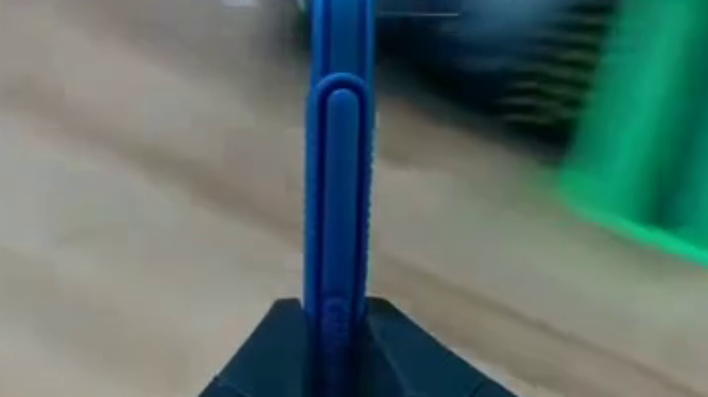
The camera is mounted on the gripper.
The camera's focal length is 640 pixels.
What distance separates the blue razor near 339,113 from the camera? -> 3.5 in
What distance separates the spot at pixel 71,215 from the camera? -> 9.0 in
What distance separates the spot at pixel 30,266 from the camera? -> 8.8 in
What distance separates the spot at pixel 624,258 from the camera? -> 11.1 in
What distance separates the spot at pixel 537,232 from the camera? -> 10.7 in
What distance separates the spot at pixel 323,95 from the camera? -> 3.5 in
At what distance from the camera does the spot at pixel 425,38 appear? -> 9.6 in
